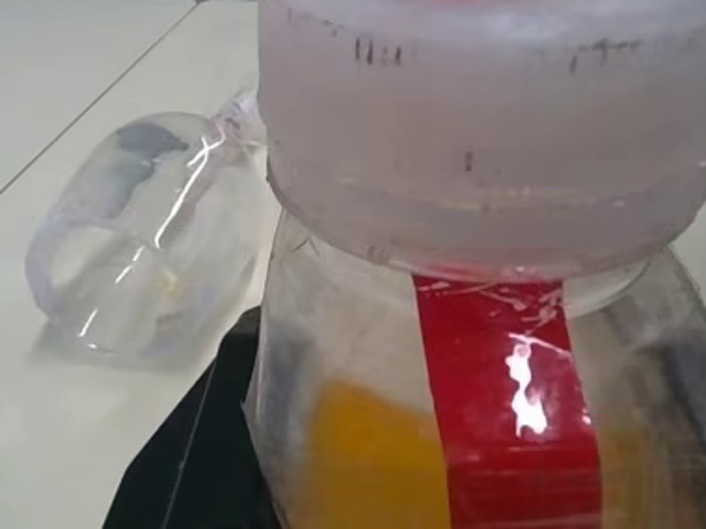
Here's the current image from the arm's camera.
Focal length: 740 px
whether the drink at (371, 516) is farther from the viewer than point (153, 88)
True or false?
False
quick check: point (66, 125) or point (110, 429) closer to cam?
Point (110, 429)
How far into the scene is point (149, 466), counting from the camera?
Around 65mm
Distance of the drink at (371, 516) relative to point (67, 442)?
Around 196mm
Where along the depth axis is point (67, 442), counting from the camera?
Around 230mm
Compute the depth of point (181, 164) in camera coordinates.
Around 256mm
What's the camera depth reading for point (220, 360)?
Around 75mm
